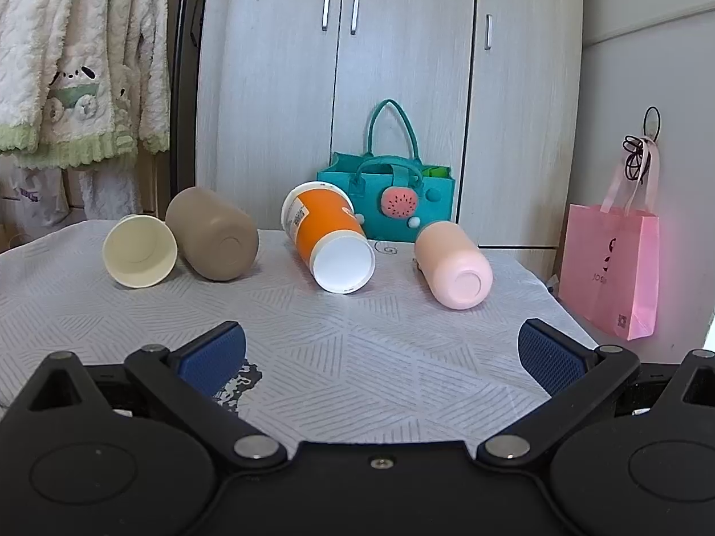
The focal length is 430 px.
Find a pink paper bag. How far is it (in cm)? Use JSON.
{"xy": [612, 276], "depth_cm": 82.8}
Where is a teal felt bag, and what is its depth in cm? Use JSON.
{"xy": [387, 196], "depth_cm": 87.4}
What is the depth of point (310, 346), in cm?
30.1
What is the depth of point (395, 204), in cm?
87.4
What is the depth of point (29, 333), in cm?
24.2
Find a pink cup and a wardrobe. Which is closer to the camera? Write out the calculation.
Pink cup: at (453, 264), depth ≈ 37.2 cm
Wardrobe: at (393, 31), depth ≈ 98.9 cm
Compare the depths: 37.2 < 98.9
Closer to the camera: pink cup
